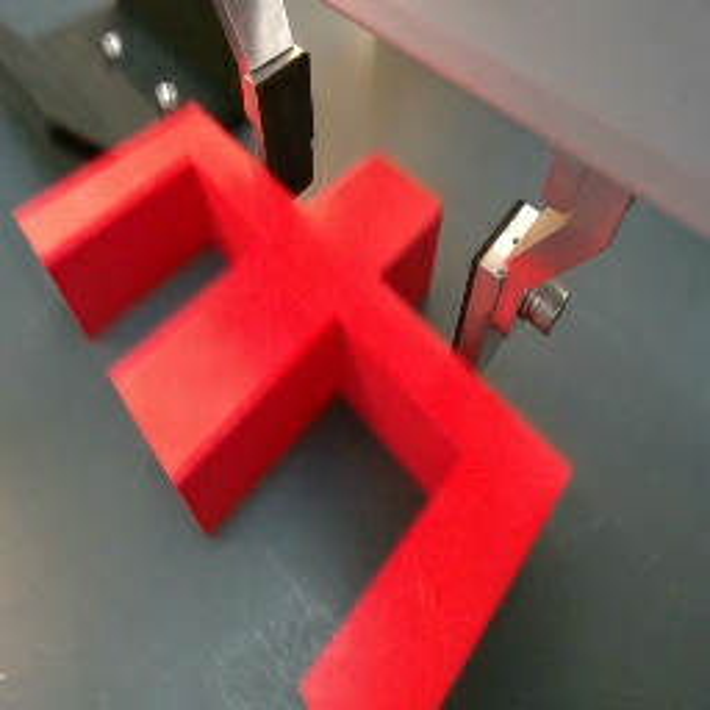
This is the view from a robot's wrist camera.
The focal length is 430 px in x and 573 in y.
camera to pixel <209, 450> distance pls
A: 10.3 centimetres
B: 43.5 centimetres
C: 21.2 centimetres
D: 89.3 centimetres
A

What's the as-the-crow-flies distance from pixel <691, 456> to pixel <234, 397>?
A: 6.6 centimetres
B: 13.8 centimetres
B

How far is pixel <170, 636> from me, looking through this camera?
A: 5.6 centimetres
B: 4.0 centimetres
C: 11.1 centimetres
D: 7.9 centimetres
C

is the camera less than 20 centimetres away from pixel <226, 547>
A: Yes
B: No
A

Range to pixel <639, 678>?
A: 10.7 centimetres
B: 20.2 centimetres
A

